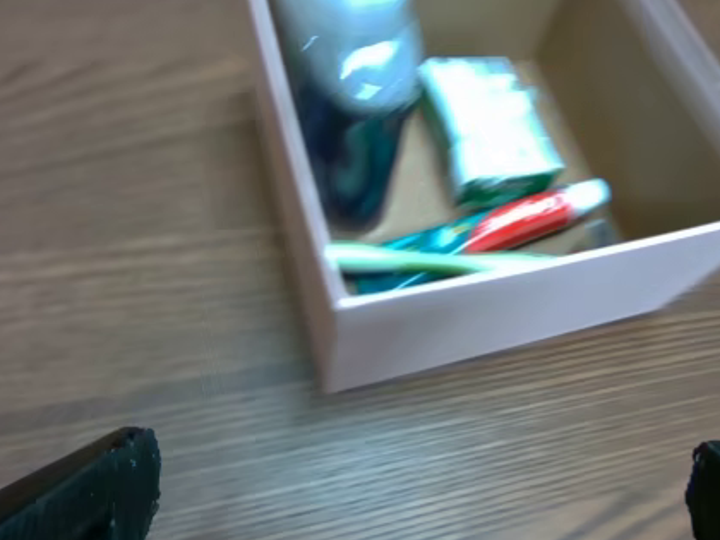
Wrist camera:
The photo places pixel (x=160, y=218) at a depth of 283 mm.
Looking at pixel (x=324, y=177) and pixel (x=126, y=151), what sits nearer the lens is pixel (x=324, y=177).
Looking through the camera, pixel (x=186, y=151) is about 302 mm away.
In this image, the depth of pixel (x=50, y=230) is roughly 275 mm.
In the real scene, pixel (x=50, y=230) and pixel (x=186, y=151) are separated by 74 mm, point to point.
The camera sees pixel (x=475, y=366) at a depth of 264 mm.
